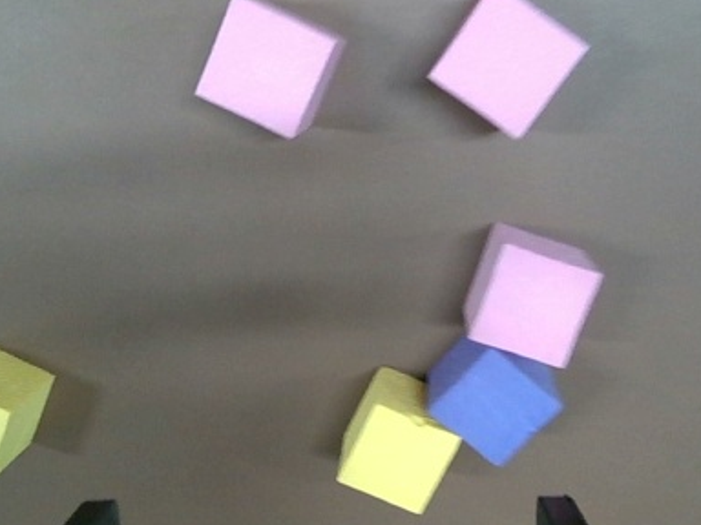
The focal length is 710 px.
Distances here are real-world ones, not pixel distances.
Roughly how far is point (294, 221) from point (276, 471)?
7.47 inches

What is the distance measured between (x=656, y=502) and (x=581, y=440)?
74mm

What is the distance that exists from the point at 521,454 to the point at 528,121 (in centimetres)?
24.9

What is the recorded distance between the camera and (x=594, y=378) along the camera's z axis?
1.567 ft

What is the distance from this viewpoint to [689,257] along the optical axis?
0.447m

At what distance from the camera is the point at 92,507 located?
142 millimetres

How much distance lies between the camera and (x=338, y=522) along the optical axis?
0.531m

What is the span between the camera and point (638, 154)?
1.418 feet

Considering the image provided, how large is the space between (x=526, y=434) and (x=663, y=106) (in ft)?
0.718

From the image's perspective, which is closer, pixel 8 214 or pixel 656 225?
pixel 656 225

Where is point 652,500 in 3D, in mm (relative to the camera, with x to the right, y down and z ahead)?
(217, 171, 498)

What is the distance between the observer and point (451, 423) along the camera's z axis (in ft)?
1.433

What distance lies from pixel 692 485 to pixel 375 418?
0.241m

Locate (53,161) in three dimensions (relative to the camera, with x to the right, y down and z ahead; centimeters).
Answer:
(-19.8, -6.8, 47.7)

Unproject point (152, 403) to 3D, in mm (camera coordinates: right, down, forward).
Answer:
(-143, 103, 520)

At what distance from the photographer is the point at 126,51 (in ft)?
1.479

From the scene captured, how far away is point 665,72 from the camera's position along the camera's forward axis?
0.417 meters

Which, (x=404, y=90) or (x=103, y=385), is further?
(x=103, y=385)

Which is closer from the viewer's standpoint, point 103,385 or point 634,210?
point 634,210

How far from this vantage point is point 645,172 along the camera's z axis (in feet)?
1.426

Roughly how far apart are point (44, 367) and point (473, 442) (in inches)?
12.31

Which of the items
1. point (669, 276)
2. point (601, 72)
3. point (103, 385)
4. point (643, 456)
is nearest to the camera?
point (601, 72)

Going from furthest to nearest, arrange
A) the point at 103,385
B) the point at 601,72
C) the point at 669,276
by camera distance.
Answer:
the point at 103,385 → the point at 669,276 → the point at 601,72
